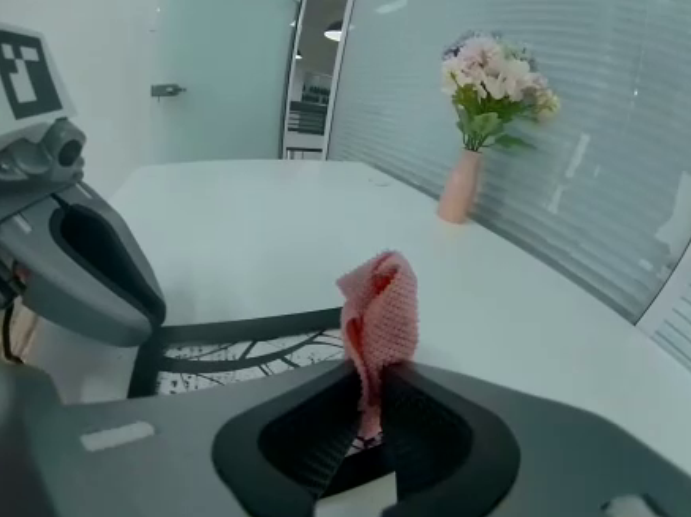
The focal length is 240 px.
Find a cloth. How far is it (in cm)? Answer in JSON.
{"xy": [383, 298], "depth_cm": 10.4}
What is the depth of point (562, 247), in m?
0.33
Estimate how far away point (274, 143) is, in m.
1.61
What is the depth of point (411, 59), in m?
0.53
